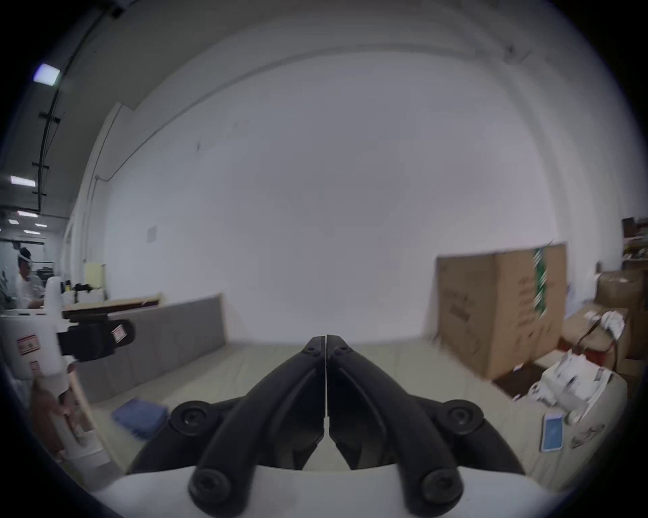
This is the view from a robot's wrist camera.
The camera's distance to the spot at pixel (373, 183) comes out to 1170mm.
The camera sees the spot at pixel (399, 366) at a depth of 777mm.
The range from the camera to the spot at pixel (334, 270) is 1215mm.
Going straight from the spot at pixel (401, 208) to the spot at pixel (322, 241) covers 554mm.
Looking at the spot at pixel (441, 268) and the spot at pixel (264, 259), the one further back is the spot at pixel (264, 259).
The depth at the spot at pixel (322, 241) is 1233mm.
